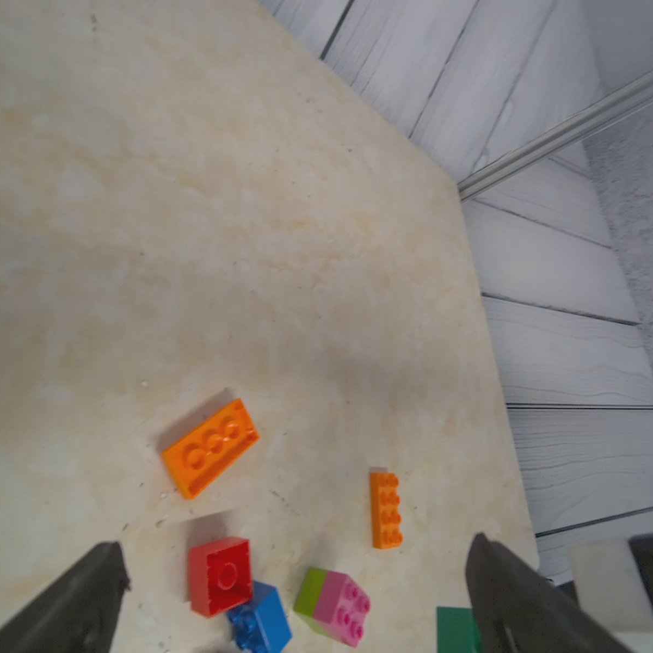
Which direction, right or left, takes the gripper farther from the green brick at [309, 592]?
left
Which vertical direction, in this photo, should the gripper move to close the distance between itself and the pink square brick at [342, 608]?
down
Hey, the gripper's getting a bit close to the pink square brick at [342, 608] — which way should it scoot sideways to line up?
right
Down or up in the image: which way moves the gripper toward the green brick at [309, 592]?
down
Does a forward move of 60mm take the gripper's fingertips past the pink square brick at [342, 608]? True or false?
false
